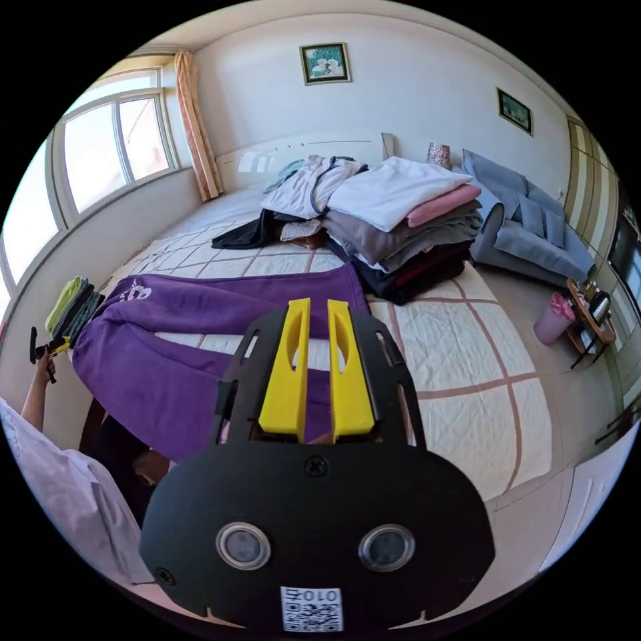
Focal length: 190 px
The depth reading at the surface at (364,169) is 387 mm.
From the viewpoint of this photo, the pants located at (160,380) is 244 mm away.
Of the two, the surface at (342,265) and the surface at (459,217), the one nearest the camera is the surface at (459,217).
